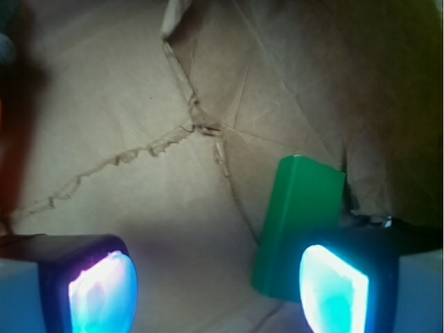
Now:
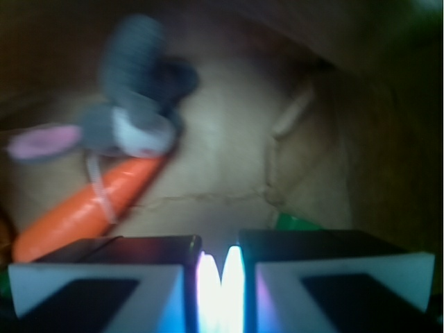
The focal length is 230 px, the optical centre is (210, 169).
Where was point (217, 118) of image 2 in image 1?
[109, 67]
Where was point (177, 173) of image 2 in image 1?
[84, 145]
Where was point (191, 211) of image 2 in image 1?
[117, 185]
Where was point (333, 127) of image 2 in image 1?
[246, 33]
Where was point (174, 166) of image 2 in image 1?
[76, 138]
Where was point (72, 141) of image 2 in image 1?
out of view
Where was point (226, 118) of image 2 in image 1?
[119, 64]
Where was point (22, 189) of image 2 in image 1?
out of view
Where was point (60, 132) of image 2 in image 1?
out of view
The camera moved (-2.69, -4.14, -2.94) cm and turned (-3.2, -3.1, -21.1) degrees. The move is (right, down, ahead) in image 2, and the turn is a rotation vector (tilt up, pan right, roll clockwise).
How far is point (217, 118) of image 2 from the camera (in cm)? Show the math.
In image 1: (109, 67)
Lens distortion: small
Corrected for the turn = (109, 67) rotated by (3.2, 3.1, 21.1) degrees = (166, 25)
Shift in y = 25 − 118 = -93 px
Pixels from centre = 25 − 169 = -144 px
Depth = (focal length × move down − pixels from centre × move ahead) / shift = (230 × (-4.14) − (-144) × (-2.94)) / (-93) = (-952.2 − 423.36) / (-93) = -1375.56 / (-93) = 14.8 cm
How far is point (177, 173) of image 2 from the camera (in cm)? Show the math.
In image 1: (84, 145)
Lens distortion: small
Corrected for the turn = (84, 145) rotated by (3.2, 3.1, 21.1) degrees = (117, 92)
Shift in y = 92 − 173 = -81 px
Pixels from centre = 92 − 169 = -77 px
Depth = (focal length × move down − pixels from centre × move ahead) / shift = (230 × (-4.14) − (-77) × (-2.94)) / (-81) = (-952.2 − 226.38) / (-81) = -1178.58 / (-81) = 14.6 cm
